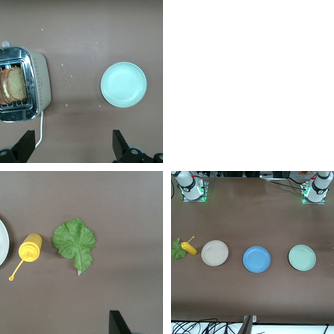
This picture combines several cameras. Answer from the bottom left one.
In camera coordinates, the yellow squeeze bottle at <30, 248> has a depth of 16.7 inches.
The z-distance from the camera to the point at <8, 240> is 21.1 inches.
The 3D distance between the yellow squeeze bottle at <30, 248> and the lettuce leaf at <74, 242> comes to 6.2 inches.
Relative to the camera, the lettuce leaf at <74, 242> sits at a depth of 21.5 inches.
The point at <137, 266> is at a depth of 24.1 inches.
